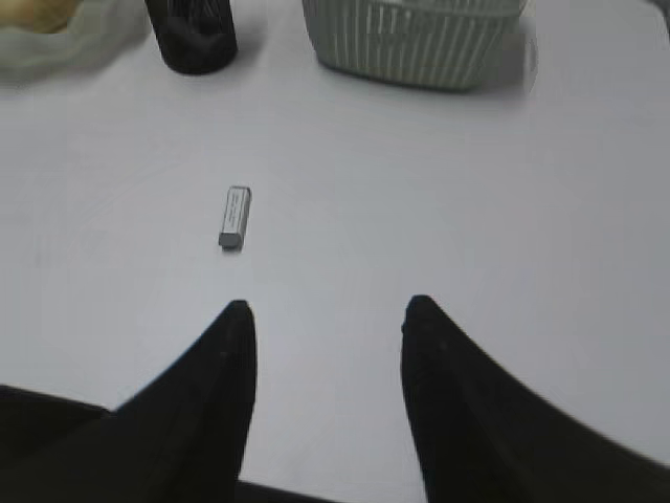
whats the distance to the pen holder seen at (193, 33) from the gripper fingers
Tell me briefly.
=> Around 42.2 cm to the pen holder.
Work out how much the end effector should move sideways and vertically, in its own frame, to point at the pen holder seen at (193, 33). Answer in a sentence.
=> It's 11.7 cm to the left and 4.4 cm up in the gripper's frame.
